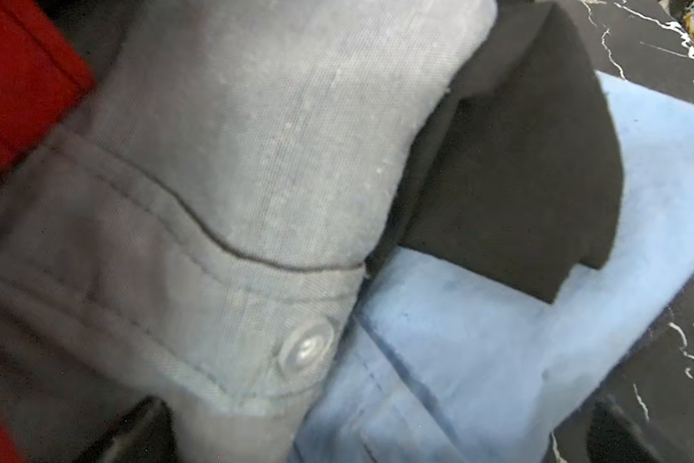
Centering the claw on the cloth at (275, 144) means moving it 0.02 m left and 0.06 m up.
For the fingertips to be even with the cloth at (275, 144), the arm must advance 0.01 m.
